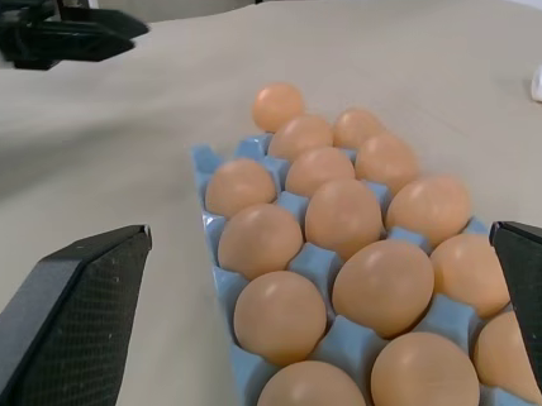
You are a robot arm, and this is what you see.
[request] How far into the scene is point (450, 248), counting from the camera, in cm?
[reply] 22.7 centimetres
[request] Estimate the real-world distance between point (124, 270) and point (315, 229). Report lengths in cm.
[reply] 17.1 centimetres
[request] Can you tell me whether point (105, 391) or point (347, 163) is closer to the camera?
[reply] point (105, 391)
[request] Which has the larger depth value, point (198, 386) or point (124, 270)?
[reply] point (198, 386)
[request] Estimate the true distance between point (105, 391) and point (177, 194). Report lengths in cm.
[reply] 27.8 centimetres
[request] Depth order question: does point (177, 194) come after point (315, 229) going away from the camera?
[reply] yes
